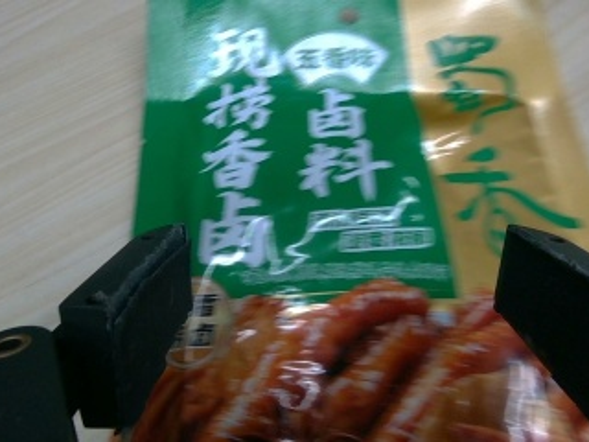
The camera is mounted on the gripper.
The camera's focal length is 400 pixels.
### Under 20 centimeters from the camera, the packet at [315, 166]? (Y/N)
Y

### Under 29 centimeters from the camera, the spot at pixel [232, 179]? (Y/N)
Y

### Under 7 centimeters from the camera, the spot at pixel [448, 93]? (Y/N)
N

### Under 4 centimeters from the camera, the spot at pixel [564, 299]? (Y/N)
N

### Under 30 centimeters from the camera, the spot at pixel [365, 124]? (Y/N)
Y

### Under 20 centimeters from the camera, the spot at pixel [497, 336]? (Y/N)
Y

